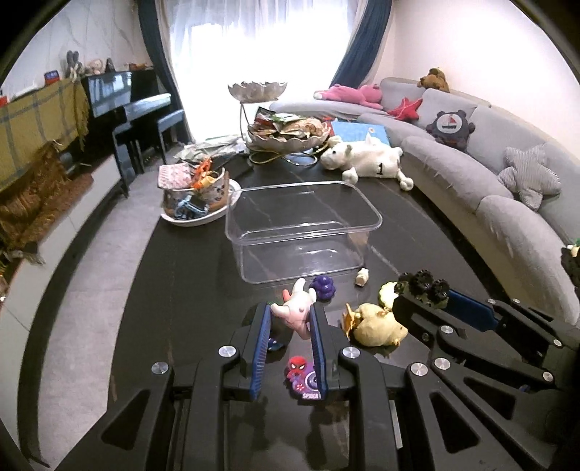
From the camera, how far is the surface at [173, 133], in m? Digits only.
2.248
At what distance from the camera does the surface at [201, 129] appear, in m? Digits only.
2.250
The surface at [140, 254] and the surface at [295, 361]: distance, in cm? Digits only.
115.7
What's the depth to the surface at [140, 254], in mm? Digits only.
1044
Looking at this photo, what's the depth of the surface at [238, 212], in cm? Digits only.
42.9
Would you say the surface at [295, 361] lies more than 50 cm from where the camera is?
no
